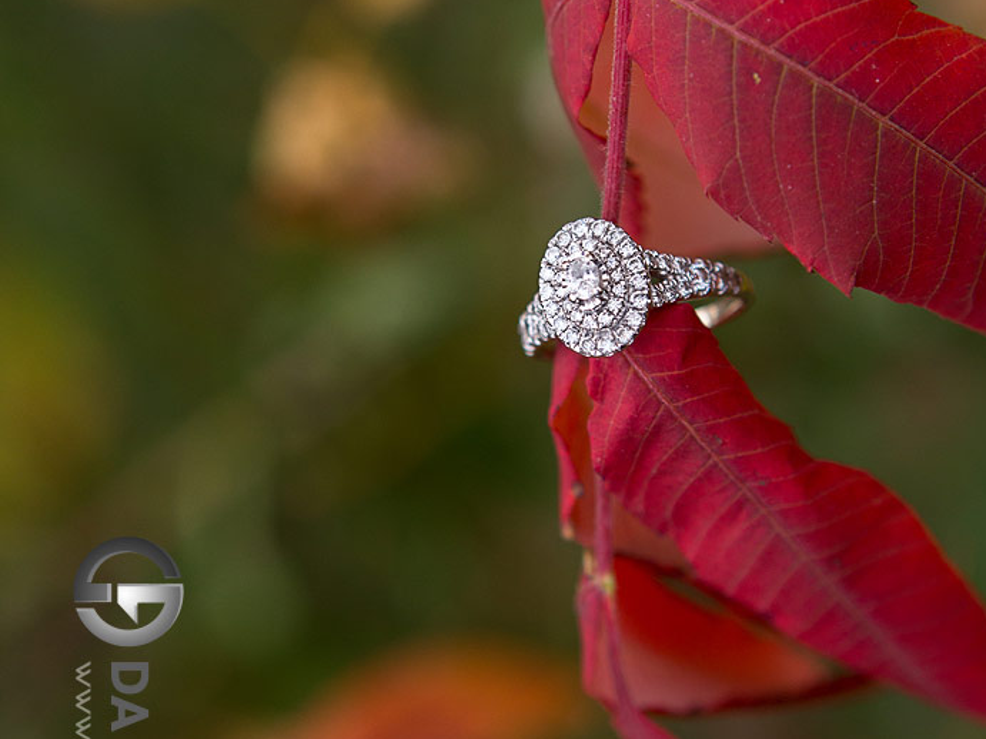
the red leaf at (788, 525) camera depth ... 16 cm
3D dist the red leaf at (788, 525) to the diamond ring at (618, 290) ... 3 cm
the diamond ring at (618, 290) camera range ... 17 cm
the spot at pixel (836, 233) distance from lens ... 16 cm
